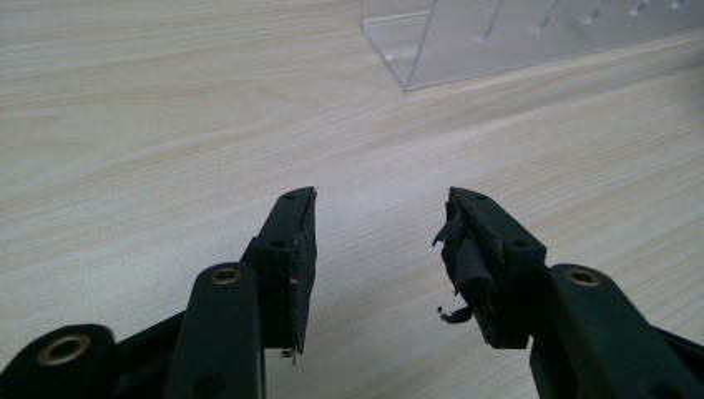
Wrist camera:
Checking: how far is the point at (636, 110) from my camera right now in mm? 217 millimetres
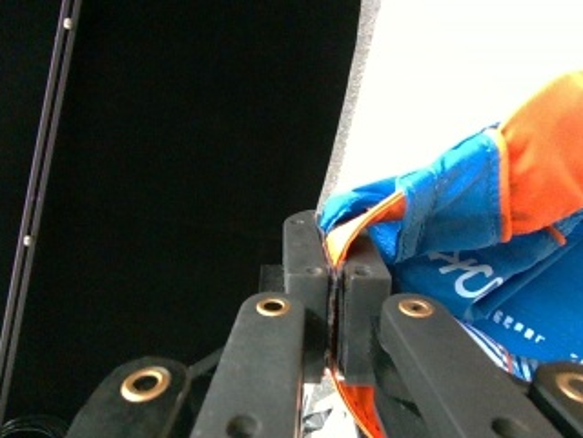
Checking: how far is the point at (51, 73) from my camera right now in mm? 945 millimetres
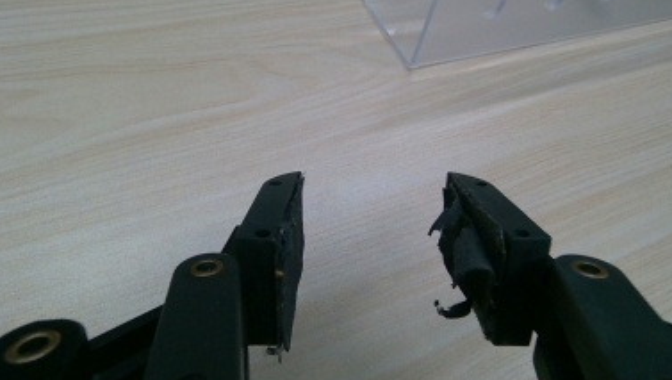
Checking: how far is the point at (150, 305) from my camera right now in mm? 129 millimetres
